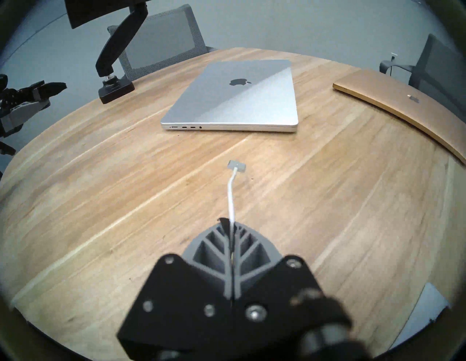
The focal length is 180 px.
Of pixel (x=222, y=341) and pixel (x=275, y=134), pixel (x=275, y=134) is lower.
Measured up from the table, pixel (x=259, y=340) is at 102mm.
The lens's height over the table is 163mm.
